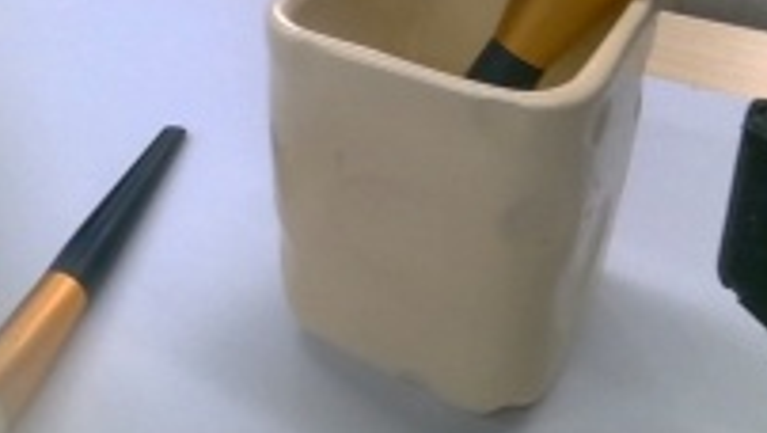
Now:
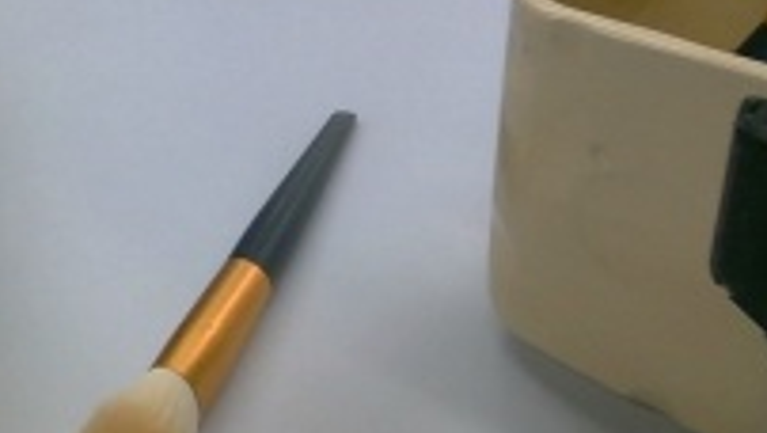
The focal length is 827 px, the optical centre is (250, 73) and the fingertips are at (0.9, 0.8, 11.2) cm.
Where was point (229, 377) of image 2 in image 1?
[41, 383]
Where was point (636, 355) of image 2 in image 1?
[396, 338]
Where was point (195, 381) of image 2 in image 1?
[1, 390]
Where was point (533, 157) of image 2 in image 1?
[297, 166]
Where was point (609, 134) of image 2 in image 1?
[348, 143]
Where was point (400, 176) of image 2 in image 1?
[224, 186]
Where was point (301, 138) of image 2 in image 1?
[135, 154]
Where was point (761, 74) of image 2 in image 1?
[449, 85]
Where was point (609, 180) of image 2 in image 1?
[355, 185]
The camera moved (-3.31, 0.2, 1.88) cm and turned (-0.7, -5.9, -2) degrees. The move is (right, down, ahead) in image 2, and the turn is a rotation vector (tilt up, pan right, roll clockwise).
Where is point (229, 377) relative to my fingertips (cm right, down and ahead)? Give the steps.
In image 1: (41, 383)
Lens distortion: small
Without the rotation = (41, 383) rotated by (0.7, 5.9, 2) degrees = (120, 359)
Parallax in x = 120 - 229 = -109 px
Pixels from centre = 120 - 250 = -130 px
Depth = (focal length * move right - pixels from centre * move ahead) / parallax = (827 * (-3.31) - (-130) * 1.88) / (-109) = (-2737.37 - (-244.4)) / (-109) = -2492.97 / (-109) = 22.9 cm
Right of the camera = (x - centre x) * depth / focal length = (229 - 250) * 22.9 / 827 = -0.6 cm
Down from the camera = (y - centre y) * depth / focal length = (377 - 73) * 22.9 / 827 = 8.4 cm
Offset = (right, down, depth) - fingertips = (-0.6, 8.4, 22.9) - (0.9, 0.8, 11.2) = (-1.5, 7.6, 11.7) cm
Would the fingertips close on that exact spot? no
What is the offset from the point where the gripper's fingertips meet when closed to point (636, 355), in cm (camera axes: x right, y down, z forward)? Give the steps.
In image 1: (396, 338)
Lens distortion: small
Without the rotation = (396, 338) rotated by (0.7, 5.9, 2) degrees = (476, 339)
Parallax in x = 476 - 636 = -160 px
Pixels from centre = 476 - 250 = 226 px
Depth = (focal length * move right - pixels from centre * move ahead) / parallax = (827 * (-3.31) - 226 * 1.88) / (-160) = (-2737.37 - 424.88) / (-160) = -3162.25 / (-160) = 19.8 cm
Right of the camera = (x - centre x) * depth / focal length = (636 - 250) * 19.8 / 827 = 9.2 cm
Down from the camera = (y - centre y) * depth / focal length = (355 - 73) * 19.8 / 827 = 6.8 cm
Offset = (right, down, depth) - fingertips = (9.2, 6.8, 19.8) - (0.9, 0.8, 11.2) = (8.3, 6.0, 8.6) cm
Would the fingertips close on that exact spot? no
